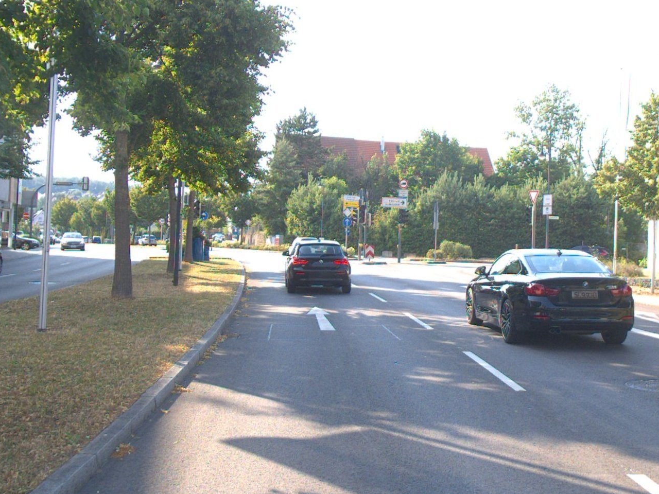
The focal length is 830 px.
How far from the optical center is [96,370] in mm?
8732

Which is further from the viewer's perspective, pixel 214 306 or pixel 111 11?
pixel 214 306

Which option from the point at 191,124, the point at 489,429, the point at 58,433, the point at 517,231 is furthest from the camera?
the point at 517,231

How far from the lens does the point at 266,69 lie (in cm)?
1631

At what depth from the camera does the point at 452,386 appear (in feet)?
28.5

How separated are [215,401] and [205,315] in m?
7.06

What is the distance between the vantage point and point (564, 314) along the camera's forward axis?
1129 centimetres

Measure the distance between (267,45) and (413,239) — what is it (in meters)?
57.8

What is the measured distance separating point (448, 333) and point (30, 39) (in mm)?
7822

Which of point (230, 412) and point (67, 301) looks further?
point (67, 301)

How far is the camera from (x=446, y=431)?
668 centimetres

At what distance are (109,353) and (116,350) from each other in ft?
1.26

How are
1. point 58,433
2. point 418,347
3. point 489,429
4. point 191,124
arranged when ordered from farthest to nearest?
point 191,124
point 418,347
point 489,429
point 58,433

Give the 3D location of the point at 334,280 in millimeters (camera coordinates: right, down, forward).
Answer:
(134, 851, 22431)

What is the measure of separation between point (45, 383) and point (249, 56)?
9213 millimetres

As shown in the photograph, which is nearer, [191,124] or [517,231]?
[191,124]

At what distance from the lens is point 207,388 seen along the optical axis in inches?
339

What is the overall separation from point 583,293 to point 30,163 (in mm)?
38028

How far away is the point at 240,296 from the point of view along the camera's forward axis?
66.6ft

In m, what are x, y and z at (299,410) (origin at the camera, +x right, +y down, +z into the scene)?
(-0.27, 1.38, 7.43)

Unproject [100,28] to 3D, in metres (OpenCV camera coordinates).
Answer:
(-2.09, -1.91, 7.68)

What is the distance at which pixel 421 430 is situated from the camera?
6.83 meters

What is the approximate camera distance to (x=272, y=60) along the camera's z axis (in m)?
16.3
